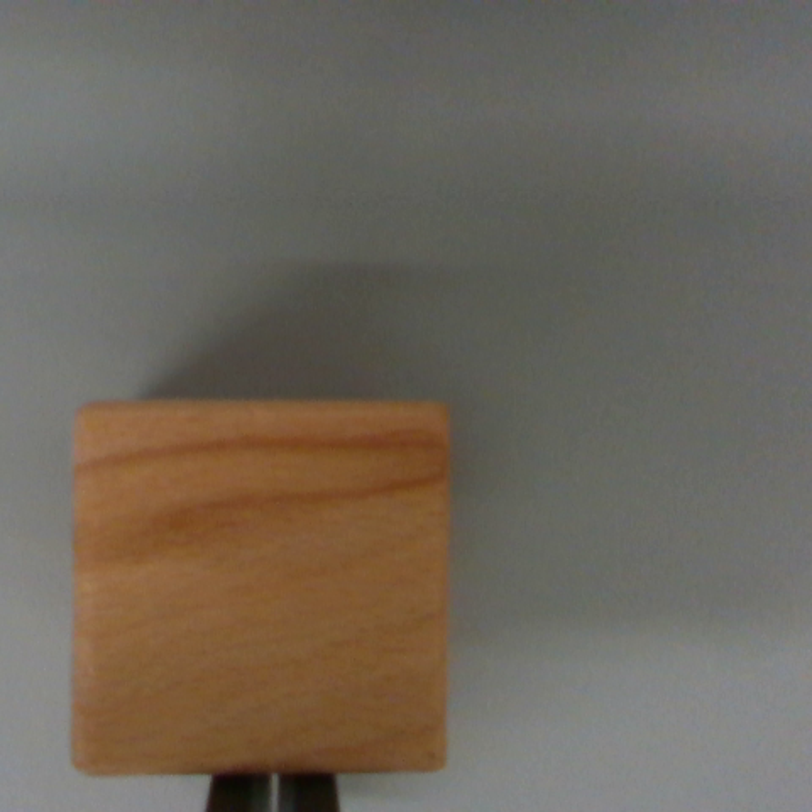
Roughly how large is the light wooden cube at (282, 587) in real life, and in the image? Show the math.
True span ≈ 4.3 cm
Edge pixels: (75, 587), (447, 587)
Span in pixels = 447 − 75 = 372 px
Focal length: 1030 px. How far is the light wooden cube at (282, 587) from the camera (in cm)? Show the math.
Depth = focal length × true span ÷ span in pixels = 1030 × 4.3 ÷ 372 = 11.9 cm
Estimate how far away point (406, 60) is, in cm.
16.1
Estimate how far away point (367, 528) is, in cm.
11.9
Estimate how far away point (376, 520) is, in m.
0.119
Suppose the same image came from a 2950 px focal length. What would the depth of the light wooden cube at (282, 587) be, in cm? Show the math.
Depth = focal length × true span ÷ span in pixels = 2950 × 4.3 ÷ 372 = 34.1 cm
